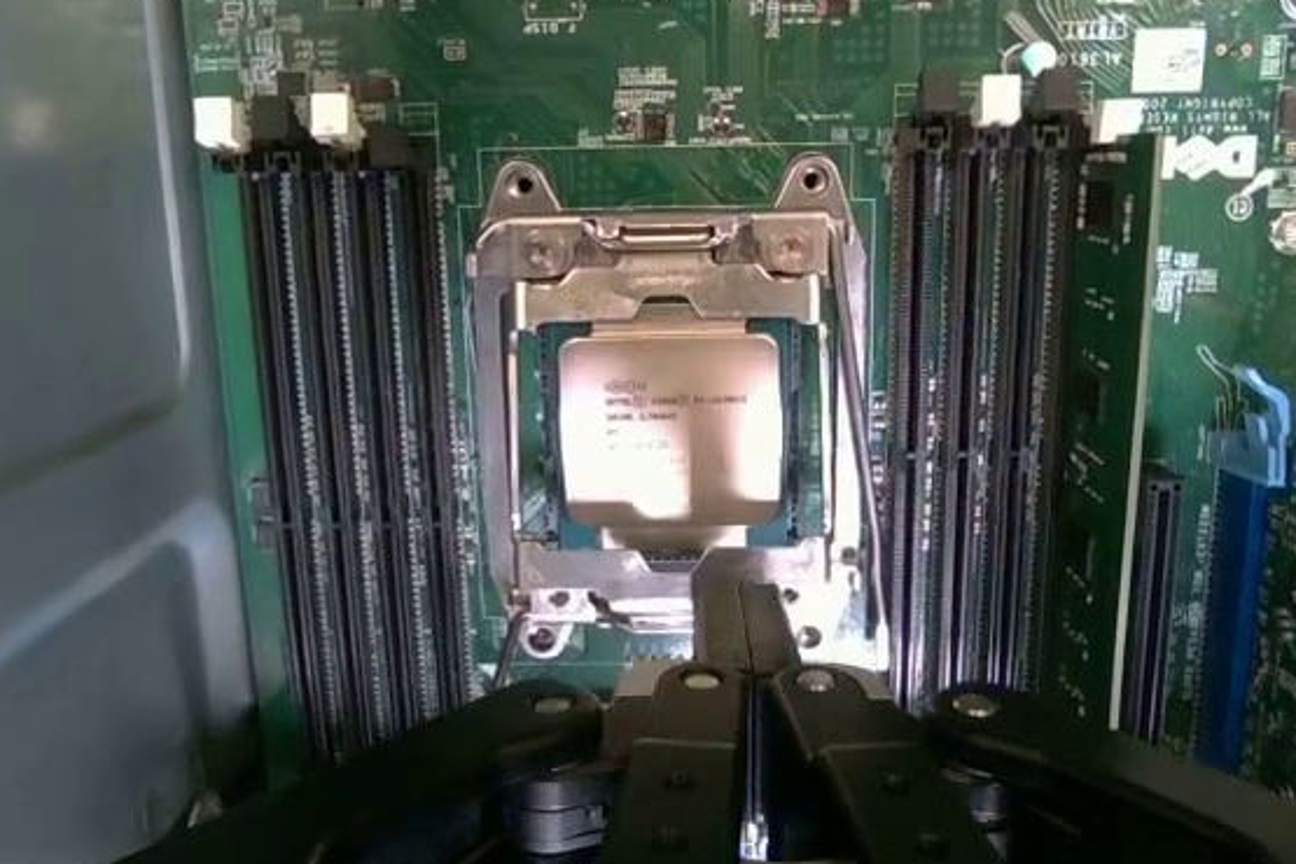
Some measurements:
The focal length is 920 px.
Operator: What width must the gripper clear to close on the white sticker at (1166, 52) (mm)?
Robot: 13
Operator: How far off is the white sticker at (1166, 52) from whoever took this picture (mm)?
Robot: 170
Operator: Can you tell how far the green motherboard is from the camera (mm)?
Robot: 154
